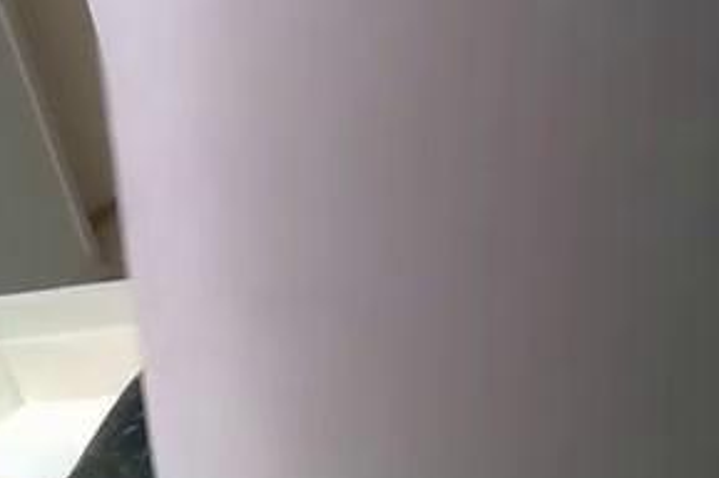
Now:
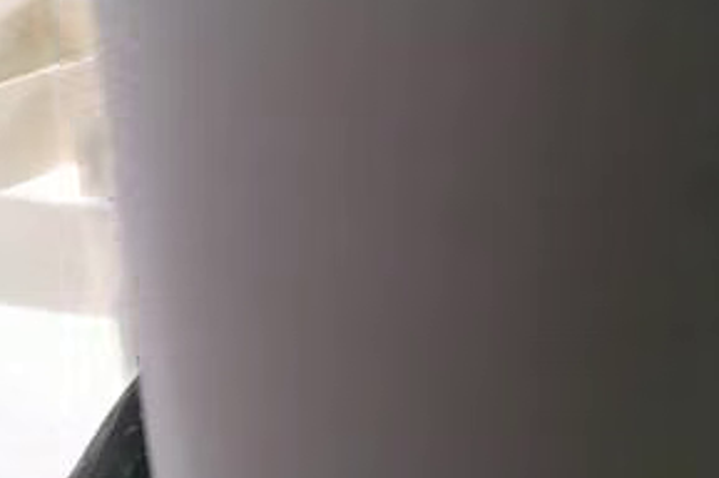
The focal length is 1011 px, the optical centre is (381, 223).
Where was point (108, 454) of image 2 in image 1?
on the gripper
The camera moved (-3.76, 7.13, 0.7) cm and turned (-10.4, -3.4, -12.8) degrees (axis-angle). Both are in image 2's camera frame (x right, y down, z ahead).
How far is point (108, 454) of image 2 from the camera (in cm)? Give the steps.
Match in image 1: it moves with the camera, so can't triangulate
Depth by eye: about 7.0 cm
